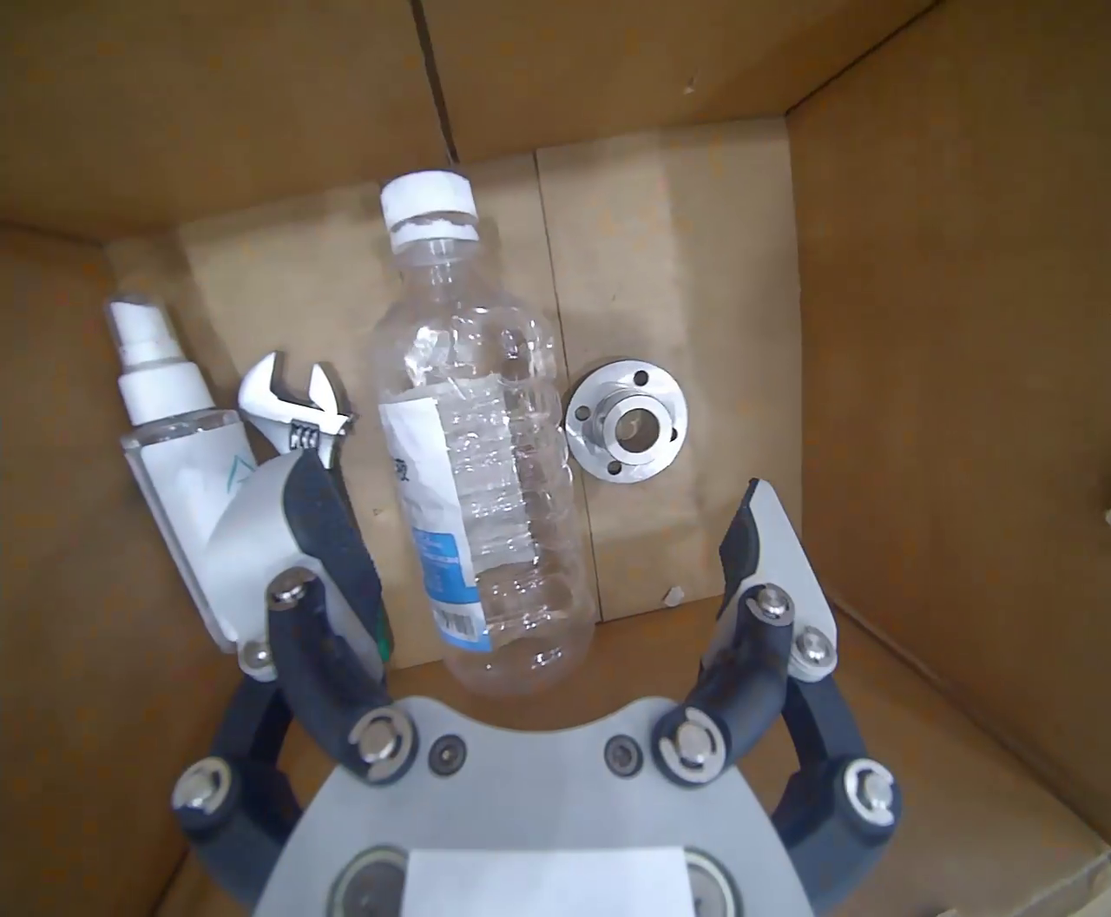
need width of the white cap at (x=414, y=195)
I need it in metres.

0.020 metres

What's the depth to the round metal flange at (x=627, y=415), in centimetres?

18.9 centimetres

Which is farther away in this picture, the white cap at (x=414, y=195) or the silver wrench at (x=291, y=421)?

The silver wrench

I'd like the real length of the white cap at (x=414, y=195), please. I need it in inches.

1.2 inches

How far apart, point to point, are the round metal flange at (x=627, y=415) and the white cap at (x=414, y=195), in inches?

4.7 inches

